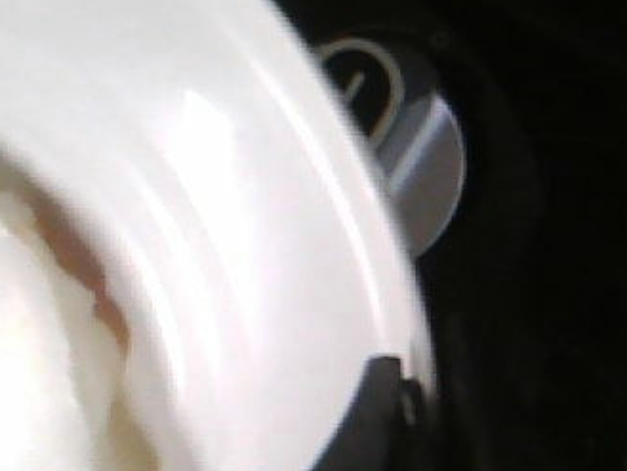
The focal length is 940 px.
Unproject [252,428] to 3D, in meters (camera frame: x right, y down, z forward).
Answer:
(-0.009, 0.030, 0.151)

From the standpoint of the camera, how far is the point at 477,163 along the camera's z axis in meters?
0.171

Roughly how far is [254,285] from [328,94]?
3.4 cm

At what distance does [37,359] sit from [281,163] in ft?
0.179

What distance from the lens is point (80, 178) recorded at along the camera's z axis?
158 mm

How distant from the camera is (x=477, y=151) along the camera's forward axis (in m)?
0.170

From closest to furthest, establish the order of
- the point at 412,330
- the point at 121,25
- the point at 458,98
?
the point at 412,330
the point at 121,25
the point at 458,98

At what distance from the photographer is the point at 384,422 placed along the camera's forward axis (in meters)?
0.098

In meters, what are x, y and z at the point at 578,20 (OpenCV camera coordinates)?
(0.047, -0.038, 0.162)

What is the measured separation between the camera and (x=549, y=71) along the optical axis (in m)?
0.165

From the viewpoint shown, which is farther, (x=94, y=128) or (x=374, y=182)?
(x=94, y=128)

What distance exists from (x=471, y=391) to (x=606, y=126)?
81 mm

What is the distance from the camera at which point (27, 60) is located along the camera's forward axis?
0.516ft

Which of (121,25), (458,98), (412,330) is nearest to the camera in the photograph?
(412,330)

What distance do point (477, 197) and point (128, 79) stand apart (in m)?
0.066

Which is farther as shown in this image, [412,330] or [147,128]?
[147,128]

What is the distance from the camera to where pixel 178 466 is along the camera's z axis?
0.158 meters

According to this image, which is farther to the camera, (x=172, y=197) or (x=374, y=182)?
(x=172, y=197)

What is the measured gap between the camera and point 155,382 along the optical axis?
0.518 feet

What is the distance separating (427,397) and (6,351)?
0.082 metres

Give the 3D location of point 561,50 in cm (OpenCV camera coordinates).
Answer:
(4.4, -3.3, 16.4)

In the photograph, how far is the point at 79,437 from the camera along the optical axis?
15.7 cm

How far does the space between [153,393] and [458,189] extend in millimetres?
60
